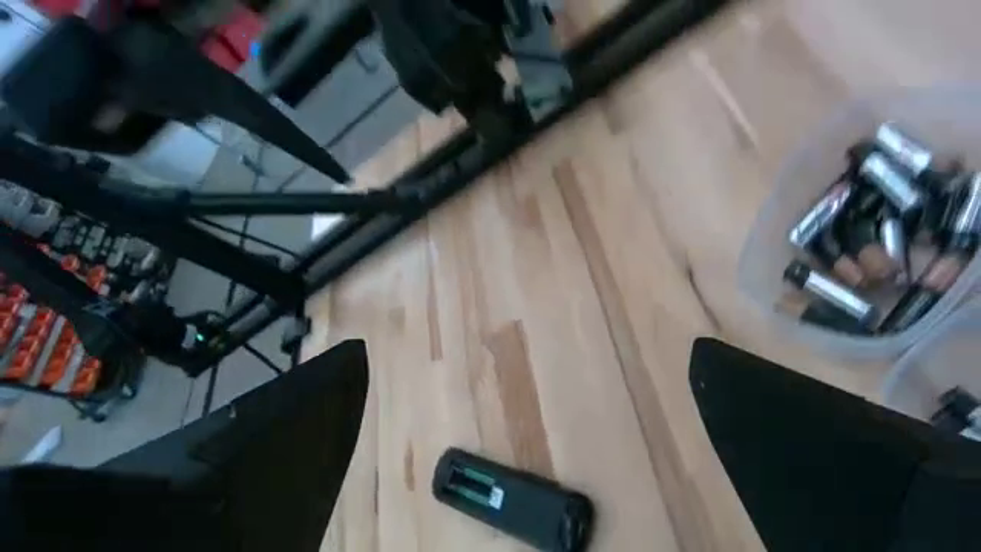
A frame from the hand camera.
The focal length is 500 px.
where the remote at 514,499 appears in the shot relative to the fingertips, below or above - Below
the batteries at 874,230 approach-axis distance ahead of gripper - 6.9 in
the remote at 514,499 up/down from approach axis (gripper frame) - Down by 8.1 in
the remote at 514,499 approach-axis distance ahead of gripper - 6.6 in
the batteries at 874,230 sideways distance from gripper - Right by 8.3 in
